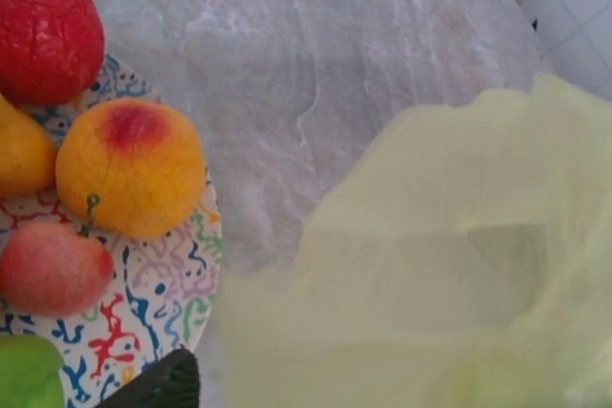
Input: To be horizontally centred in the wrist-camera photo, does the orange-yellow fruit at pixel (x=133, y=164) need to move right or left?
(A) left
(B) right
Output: (B) right
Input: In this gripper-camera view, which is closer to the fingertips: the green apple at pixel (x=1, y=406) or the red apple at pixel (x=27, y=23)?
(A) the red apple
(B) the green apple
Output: (B) the green apple
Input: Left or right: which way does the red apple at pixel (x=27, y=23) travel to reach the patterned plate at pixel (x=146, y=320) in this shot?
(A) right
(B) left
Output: (A) right
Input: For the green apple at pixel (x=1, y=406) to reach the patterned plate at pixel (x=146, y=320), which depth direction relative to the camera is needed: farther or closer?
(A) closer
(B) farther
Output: (B) farther
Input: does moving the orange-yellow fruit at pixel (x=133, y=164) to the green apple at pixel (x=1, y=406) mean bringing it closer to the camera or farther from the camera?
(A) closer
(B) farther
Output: (A) closer
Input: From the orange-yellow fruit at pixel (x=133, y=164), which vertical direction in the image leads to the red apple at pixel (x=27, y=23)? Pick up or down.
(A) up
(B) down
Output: (A) up
